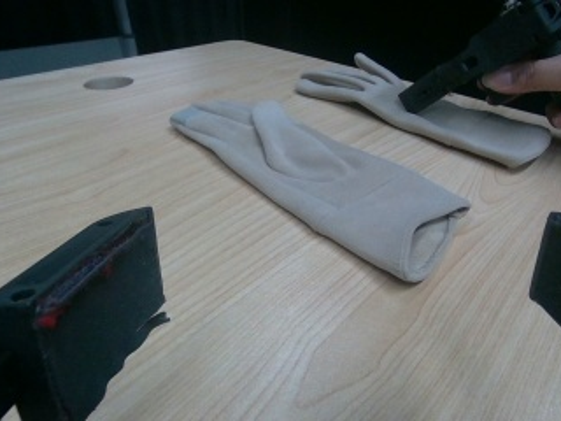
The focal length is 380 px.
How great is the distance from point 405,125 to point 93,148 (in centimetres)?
24.9

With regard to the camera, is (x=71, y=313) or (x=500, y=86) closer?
(x=71, y=313)

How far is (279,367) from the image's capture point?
143mm

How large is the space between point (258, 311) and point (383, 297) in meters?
0.06

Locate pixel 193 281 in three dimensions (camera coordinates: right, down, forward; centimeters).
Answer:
(-4.0, 3.3, 18.1)

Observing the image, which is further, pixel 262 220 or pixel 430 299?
pixel 262 220

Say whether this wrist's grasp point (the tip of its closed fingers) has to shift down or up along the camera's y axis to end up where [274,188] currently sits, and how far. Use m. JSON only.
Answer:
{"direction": "up", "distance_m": 0.021}

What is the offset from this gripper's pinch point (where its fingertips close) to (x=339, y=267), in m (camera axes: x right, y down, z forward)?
(0.011, 0.021, 0.075)

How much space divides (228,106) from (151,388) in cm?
24.5

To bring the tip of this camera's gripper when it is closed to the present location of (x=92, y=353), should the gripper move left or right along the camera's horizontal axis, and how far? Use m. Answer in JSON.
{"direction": "left", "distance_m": 0.052}

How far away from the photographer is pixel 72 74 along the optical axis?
45.5 centimetres

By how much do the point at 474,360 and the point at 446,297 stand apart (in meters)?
0.03

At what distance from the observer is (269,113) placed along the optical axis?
0.29m

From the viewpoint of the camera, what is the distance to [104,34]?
1.56 meters

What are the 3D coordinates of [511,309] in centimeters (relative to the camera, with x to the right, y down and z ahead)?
(10.4, 4.5, 16.3)

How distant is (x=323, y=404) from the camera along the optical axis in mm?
131

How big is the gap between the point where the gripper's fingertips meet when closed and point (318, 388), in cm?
6.2

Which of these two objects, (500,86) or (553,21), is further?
(500,86)

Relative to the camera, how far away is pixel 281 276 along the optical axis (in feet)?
0.60

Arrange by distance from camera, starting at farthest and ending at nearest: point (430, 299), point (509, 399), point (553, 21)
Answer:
point (553, 21) > point (430, 299) > point (509, 399)

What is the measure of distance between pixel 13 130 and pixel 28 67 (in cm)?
139.2

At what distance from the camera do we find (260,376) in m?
0.14

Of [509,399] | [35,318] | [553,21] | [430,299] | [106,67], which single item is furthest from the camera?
[106,67]

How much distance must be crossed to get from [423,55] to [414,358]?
19.83 inches

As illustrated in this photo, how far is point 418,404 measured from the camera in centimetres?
13.0

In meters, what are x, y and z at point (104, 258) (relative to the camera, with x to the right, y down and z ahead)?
(-0.033, 0.009, 0.074)

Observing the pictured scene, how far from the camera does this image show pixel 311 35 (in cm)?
67.9
